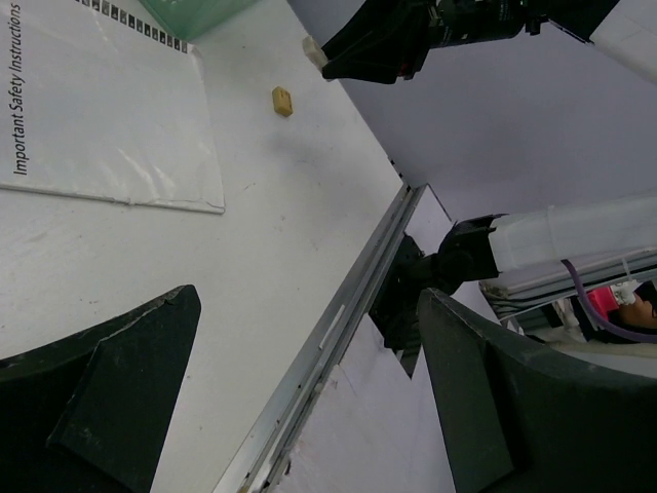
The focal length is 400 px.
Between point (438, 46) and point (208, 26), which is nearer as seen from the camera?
point (438, 46)

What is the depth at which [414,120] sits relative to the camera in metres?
0.74

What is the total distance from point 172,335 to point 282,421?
0.26m

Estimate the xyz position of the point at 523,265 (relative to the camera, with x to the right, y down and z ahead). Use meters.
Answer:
(0.227, 0.017, 0.450)

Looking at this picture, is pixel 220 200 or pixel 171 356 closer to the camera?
pixel 171 356

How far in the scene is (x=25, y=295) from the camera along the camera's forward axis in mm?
243

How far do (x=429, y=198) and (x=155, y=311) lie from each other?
2.374 feet

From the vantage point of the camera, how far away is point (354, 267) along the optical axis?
1.701ft

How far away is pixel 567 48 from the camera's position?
597 mm

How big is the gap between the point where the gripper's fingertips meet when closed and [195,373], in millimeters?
198

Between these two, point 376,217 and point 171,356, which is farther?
point 376,217

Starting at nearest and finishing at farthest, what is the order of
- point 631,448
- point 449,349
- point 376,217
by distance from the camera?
point 631,448 < point 449,349 < point 376,217

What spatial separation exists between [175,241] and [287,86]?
0.32m

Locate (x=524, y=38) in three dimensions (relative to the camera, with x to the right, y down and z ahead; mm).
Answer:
(311, -324, 610)

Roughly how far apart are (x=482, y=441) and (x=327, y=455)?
319 millimetres

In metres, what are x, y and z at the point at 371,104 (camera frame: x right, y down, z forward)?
(0.093, -0.271, 0.746)

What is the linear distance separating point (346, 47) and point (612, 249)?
1.128 ft

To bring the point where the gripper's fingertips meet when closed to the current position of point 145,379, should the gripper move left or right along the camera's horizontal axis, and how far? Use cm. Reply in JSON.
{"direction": "left", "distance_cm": 4.2}

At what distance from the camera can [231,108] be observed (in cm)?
44.7

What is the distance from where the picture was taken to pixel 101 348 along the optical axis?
0.287 ft

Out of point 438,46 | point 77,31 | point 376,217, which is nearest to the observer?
point 77,31

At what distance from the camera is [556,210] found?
43.6 centimetres

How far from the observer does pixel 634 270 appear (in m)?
0.70

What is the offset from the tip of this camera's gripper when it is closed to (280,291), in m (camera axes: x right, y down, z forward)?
(-0.035, 0.024, 0.256)

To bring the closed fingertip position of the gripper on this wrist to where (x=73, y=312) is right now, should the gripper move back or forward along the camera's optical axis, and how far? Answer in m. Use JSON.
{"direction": "forward", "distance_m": 0.110}

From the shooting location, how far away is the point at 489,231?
1.527 ft

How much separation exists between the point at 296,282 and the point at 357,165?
0.27 meters
